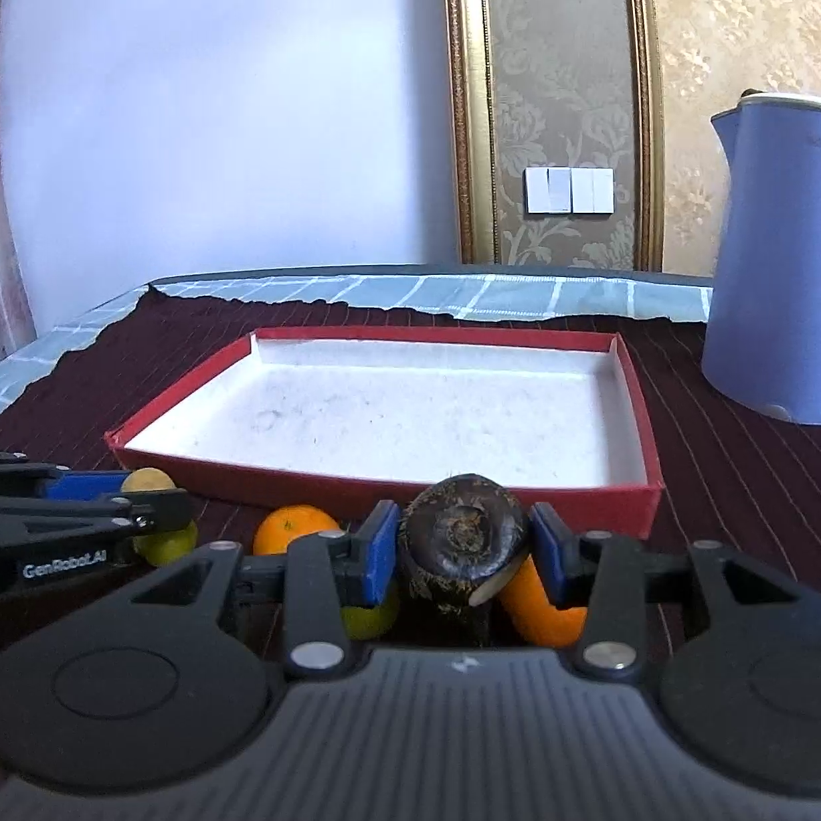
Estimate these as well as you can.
If a second camera were placed far out along the first camera's view direction, facing back at it, which object would it see as more distant, the blue kettle or the dark hairy round fruit near (463, 529)?
The dark hairy round fruit

If the blue kettle were pushed toward the right edge of the photo, would it get horizontally farther from the orange near (273, 526)?
Yes

With x increasing rightward, is the step dx from the image centre to the orange near (273, 526) positive?
No

To help a person at the camera spot the blue kettle, should I tell them it's right or left of the dark hairy round fruit near (463, 529)?
Right

If this photo were flipped upside down, would the orange near (273, 526) appear above the blue kettle?
Yes

